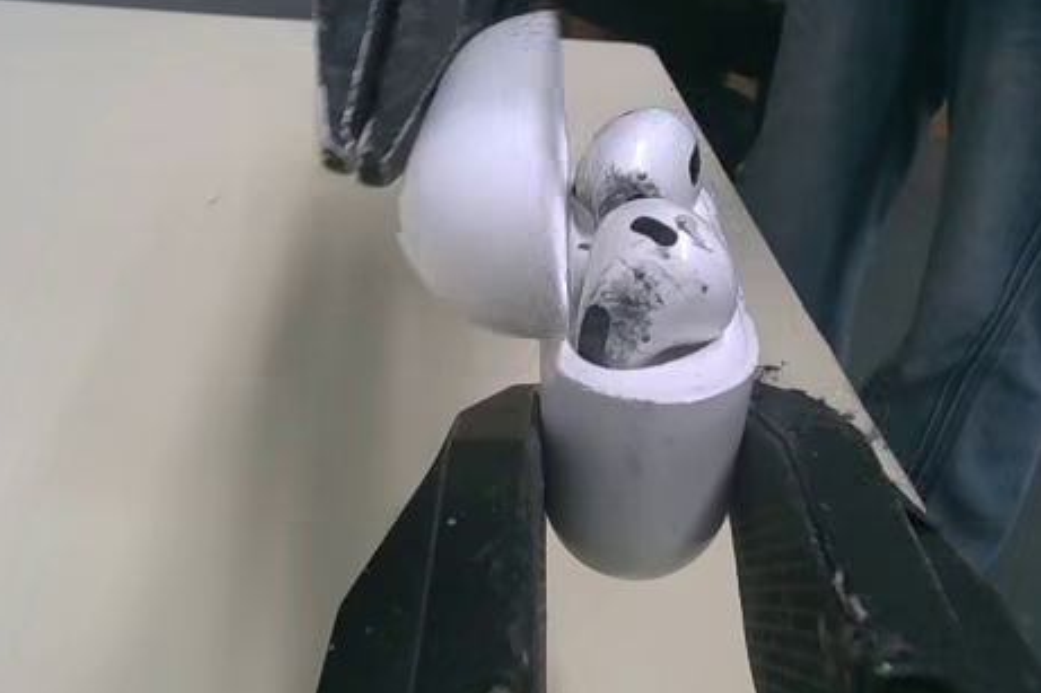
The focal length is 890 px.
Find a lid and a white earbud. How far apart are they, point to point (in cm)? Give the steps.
Lid: pixel (486, 177), depth ≈ 7.7 cm
White earbud: pixel (658, 290), depth ≈ 7.6 cm
Gap across the image ≈ 1.8 cm
Depth gap = 7.7 - 7.6 = 0.1 cm
Straight-line distance = √(gap across the image² + depth gap²) = √(1.8² + 0.1²) = 1.8 cm
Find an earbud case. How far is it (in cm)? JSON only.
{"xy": [642, 441], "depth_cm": 7.6}
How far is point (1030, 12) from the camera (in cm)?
64.4
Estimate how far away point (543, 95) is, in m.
0.081
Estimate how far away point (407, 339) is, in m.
0.256
